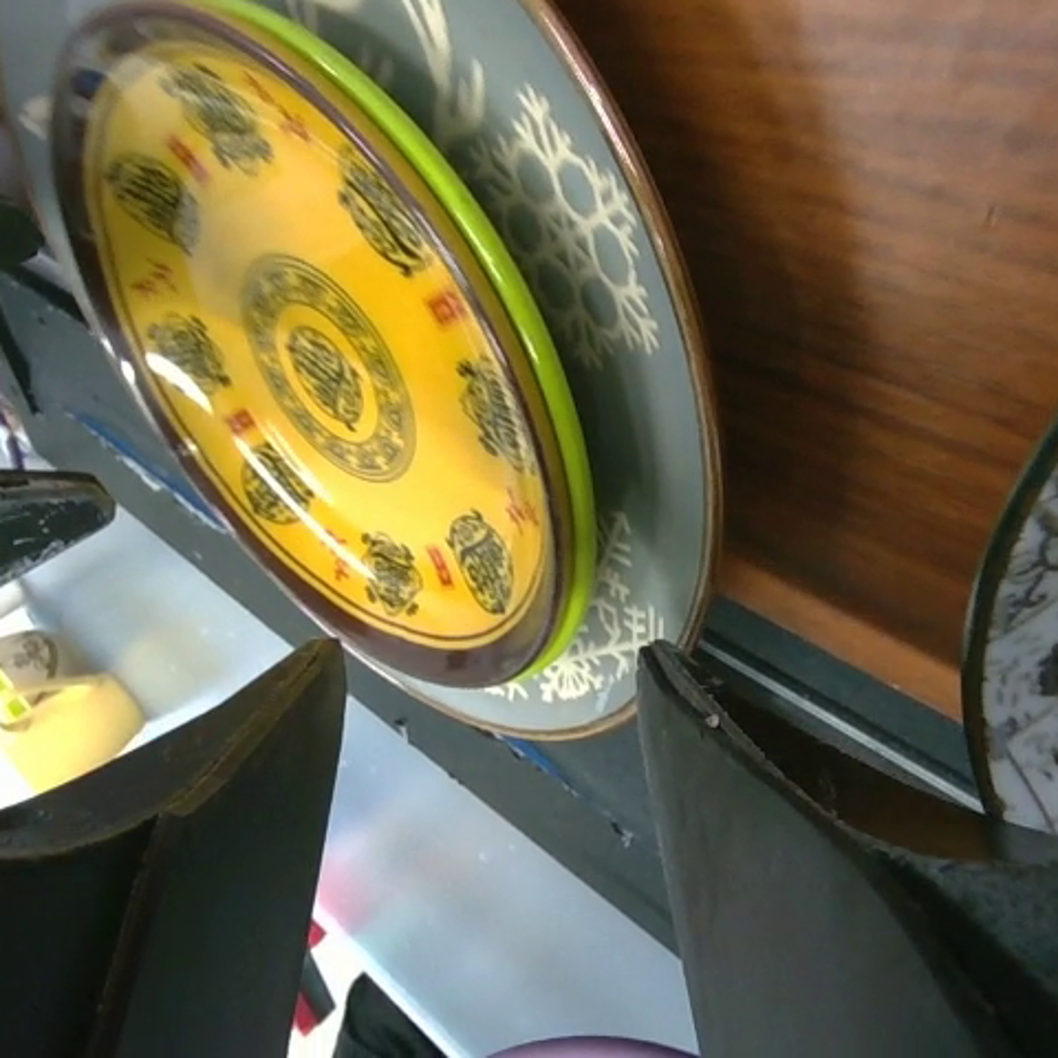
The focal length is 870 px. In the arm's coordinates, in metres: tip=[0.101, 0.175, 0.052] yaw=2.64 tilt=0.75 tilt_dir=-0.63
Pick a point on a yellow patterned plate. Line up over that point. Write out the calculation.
Yellow patterned plate: pixel (305, 320)
Spot straight below the gripper: (556, 588)
Gap right in the image ≈ -0.075 m
Gap up in the image ≈ 0.023 m
Image right, in the arm's axes = (cos(yaw), sin(yaw)) = (cos(2.64), sin(2.64)) = (-0.877, 0.481)
Image up, in the arm's axes = (-sin(yaw), cos(yaw)) = (-0.481, -0.877)
Move = gap right × image right + gap up × image up = -0.075 × (-0.877, 0.481) + 0.023 × (-0.481, -0.877) = (0.055, -0.056) m
Goal = tip + move = (0.101, 0.175) + (0.055, -0.056) = (0.156, 0.119) m
Distance to move = √(0.055² + (-0.056)²) = 0.078 m
Lined up to begin with (within 0.02 m)? 0.078 ≥ 0.02, so no
